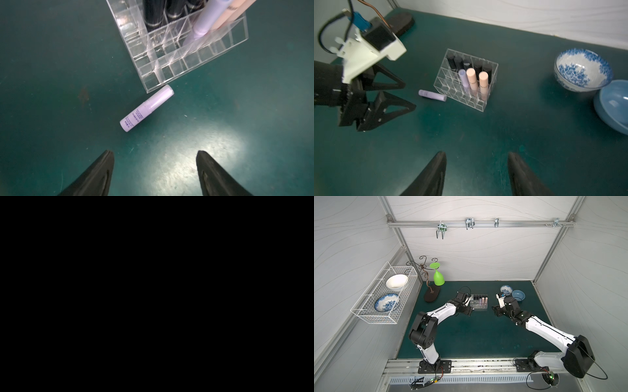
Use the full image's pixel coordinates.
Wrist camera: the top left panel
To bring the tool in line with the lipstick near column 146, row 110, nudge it left.
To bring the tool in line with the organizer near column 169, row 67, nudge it right.
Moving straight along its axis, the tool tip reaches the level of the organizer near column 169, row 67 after 10 centimetres.
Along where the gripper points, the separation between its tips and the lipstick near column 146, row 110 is 6 centimetres.
